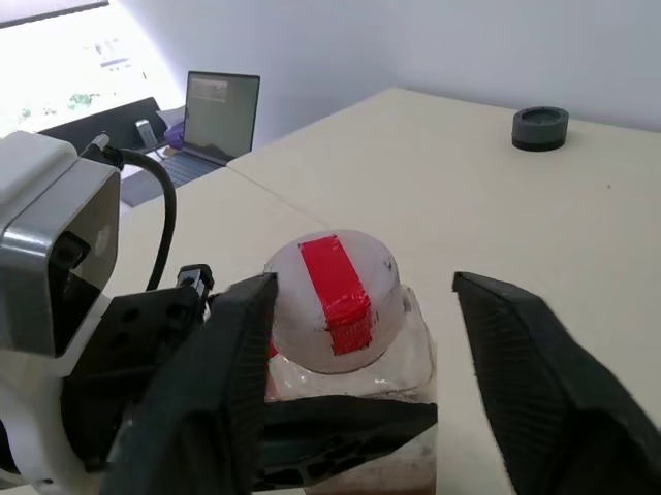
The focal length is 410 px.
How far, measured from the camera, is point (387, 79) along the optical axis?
78.8cm

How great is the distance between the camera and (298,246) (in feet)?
0.390

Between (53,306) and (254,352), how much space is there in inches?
1.96

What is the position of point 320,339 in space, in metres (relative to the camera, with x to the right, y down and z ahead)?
(-0.001, 0.023, 0.101)

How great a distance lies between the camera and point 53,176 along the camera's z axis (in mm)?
97

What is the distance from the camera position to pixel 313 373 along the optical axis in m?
0.110

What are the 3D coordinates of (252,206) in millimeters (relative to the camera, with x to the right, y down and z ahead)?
(-92, -52, 533)

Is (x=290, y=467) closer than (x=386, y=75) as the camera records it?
Yes

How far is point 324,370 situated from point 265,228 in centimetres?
38.8

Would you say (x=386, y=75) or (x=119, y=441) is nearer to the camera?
(x=119, y=441)

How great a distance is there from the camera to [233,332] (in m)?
0.068

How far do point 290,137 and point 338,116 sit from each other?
0.334ft

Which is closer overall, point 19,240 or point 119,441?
point 19,240

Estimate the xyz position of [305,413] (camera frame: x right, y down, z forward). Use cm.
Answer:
(-0.5, 4.3, 10.7)

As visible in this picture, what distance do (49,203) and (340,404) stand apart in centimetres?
8.4

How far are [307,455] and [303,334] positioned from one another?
0.105ft

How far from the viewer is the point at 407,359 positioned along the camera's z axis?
11.1 centimetres

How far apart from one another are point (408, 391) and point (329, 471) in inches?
1.20

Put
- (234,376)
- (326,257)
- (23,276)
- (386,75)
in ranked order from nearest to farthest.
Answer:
(234,376), (23,276), (326,257), (386,75)

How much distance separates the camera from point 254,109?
2.904 feet

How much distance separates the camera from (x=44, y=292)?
0.084 m

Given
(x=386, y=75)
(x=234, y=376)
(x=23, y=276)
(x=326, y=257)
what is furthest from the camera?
(x=386, y=75)

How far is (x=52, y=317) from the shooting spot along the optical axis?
3.50 inches
